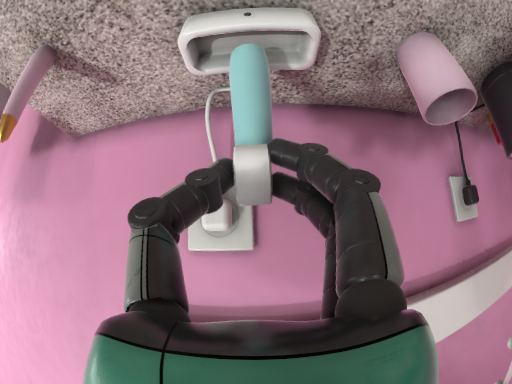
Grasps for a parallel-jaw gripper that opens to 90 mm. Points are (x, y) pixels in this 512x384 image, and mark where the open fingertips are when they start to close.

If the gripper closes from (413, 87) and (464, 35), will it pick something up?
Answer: No

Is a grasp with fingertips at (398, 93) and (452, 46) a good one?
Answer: No

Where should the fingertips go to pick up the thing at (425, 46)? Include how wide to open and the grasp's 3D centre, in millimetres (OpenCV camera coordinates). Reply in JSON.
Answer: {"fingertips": [[412, 102], [468, 71]], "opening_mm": 90, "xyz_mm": [214, -121, 149]}

